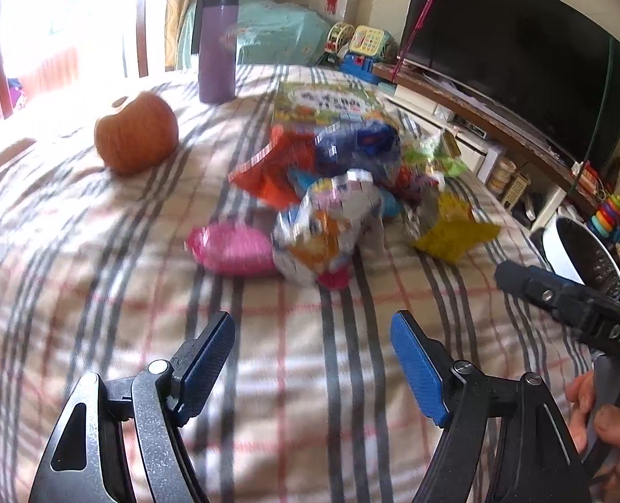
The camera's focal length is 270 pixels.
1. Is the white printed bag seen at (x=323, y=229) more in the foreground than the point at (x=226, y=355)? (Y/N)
N
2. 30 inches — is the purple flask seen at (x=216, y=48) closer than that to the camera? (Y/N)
Y
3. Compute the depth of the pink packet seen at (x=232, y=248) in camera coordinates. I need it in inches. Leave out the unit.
6.2
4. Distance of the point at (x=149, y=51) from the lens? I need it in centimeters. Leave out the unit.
142.3
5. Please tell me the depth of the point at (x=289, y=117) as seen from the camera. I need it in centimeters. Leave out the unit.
26.8
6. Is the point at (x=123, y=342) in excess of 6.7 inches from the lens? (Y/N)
N
